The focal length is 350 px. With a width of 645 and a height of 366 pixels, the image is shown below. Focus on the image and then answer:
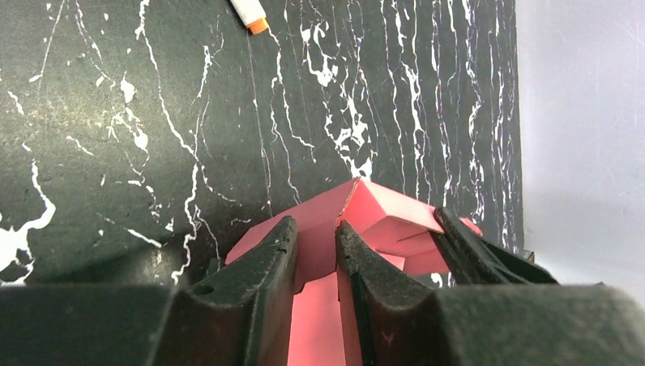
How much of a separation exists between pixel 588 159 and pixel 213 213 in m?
0.676

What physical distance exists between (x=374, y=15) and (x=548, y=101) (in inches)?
19.67

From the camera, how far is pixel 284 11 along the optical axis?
0.219 metres

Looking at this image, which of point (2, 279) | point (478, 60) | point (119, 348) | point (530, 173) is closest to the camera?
point (119, 348)

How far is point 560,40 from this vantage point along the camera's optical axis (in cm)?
60.6

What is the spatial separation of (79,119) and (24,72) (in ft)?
0.074

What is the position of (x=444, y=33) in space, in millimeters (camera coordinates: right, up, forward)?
(137, 168, 394)

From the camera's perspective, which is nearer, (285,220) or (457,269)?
(285,220)

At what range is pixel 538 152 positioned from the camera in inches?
25.91

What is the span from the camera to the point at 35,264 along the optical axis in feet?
0.423

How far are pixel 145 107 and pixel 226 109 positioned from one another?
1.67 inches

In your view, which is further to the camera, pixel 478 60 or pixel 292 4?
pixel 478 60

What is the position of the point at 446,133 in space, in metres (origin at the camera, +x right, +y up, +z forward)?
(0.141, 0.056, 0.400)

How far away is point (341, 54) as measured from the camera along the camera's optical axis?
0.261m

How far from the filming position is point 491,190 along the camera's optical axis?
0.523m

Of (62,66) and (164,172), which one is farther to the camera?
(164,172)

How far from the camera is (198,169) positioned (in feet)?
0.584

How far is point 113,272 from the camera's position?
0.489ft

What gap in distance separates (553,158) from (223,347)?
741mm

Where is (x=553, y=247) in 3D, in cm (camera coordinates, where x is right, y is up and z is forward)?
(44.7, -12.5, 67.3)

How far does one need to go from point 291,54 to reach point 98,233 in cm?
15.0

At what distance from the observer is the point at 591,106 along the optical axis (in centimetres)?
59.3

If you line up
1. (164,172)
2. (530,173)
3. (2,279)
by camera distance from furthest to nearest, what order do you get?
1. (530,173)
2. (164,172)
3. (2,279)
